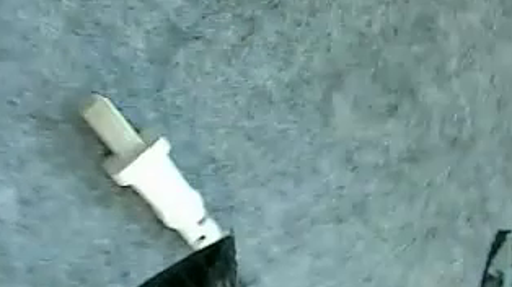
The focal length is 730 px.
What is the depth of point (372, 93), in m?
0.200
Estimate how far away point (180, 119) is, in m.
0.186
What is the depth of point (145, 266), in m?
0.190
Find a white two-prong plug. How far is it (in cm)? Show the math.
Position in the image: (141, 168)
Edge pixels: (133, 192), (170, 150)
Size in pixels = sqrt((170 - 133)^2 + (192 - 150)^2) = 56 px
Actual size: about 1.4 cm
Distance from the camera = focal length * actual size / size in pixels = 730 * 1.4 / 56 = 18.2 cm
